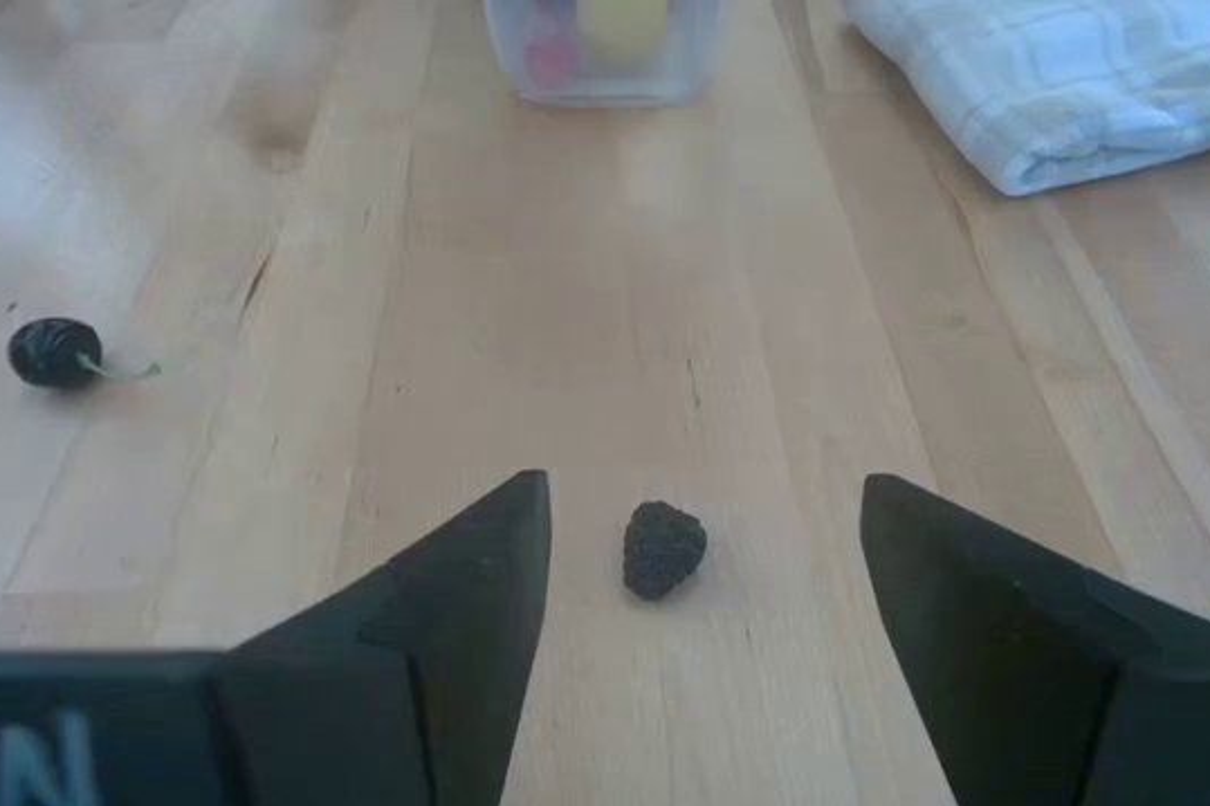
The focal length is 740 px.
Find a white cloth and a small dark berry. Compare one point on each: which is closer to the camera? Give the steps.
White cloth: pixel (1076, 90), depth ~ 30.3 cm
Small dark berry: pixel (663, 530), depth ~ 21.0 cm
Comparison: 21.0 < 30.3
Closer: small dark berry
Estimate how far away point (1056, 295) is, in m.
0.282
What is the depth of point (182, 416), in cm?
24.6
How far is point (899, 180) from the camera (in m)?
0.322
